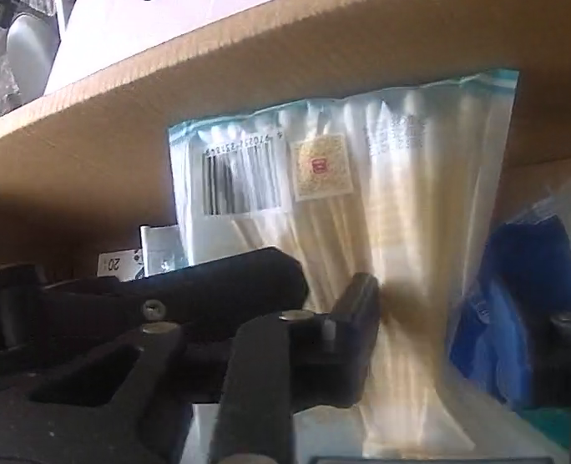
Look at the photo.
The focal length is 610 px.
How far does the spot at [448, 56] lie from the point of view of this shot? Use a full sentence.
The spot at [448, 56] sits 6.1 inches from the camera.
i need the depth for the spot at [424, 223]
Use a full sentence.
The spot at [424, 223] sits 5.4 inches from the camera.
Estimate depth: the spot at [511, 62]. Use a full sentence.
The spot at [511, 62] lies at roughly 6.2 inches from the camera.
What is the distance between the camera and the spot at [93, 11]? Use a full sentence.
From the lens, the spot at [93, 11] is about 17.9 inches away.
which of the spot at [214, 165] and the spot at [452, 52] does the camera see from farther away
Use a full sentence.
Measured from the camera, the farther of the spot at [214, 165] and the spot at [452, 52] is the spot at [214, 165].
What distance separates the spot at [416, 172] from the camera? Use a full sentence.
The camera's distance to the spot at [416, 172] comes out to 5.4 inches.
